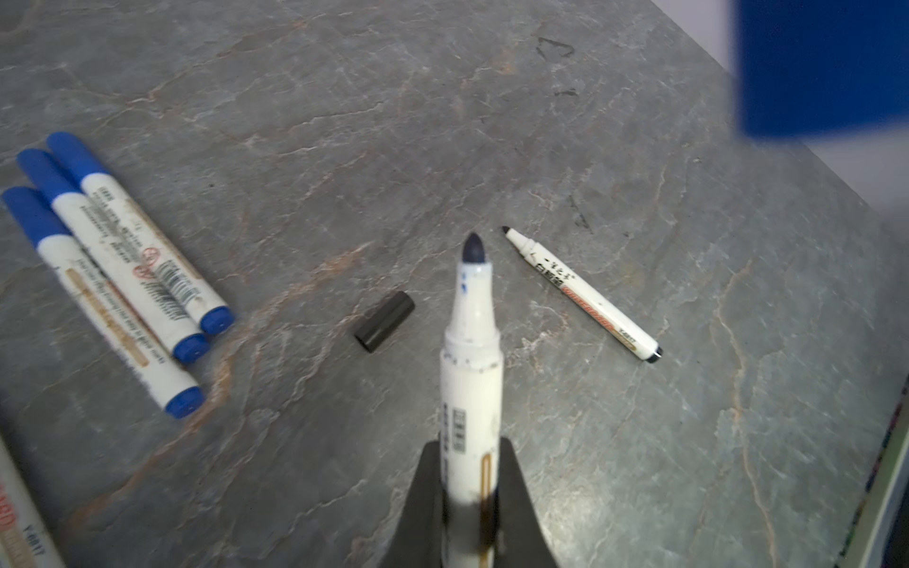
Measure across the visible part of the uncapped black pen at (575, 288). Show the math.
Physical size ≈ 12.6 cm
Edges: (502, 226), (659, 359)
Apparent size = √((659 − 502)² + (359 − 226)²) = 206 px
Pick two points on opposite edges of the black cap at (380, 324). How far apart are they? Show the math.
Physical size ≈ 3.4 cm
Edges: (361, 344), (408, 296)
Apparent size = √((408 − 361)² + (344 − 296)²) = 67 px
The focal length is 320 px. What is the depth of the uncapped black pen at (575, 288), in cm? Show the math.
Distance from the camera = focal length × physical size / apparent size = 320 × 12.6 / 206 = 19.6 cm
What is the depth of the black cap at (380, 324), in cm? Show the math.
Distance from the camera = focal length × physical size / apparent size = 320 × 3.4 / 67 = 16.2 cm
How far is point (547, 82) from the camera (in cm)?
30.8
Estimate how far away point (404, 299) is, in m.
0.177
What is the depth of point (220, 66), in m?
0.227
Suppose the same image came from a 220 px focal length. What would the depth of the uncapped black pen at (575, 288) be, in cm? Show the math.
Distance from the camera = focal length × physical size / apparent size = 220 × 12.6 / 206 = 13.5 cm
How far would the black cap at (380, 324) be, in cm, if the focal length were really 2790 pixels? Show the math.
Distance from the camera = focal length × physical size / apparent size = 2790 × 3.4 / 67 = 141.6 cm
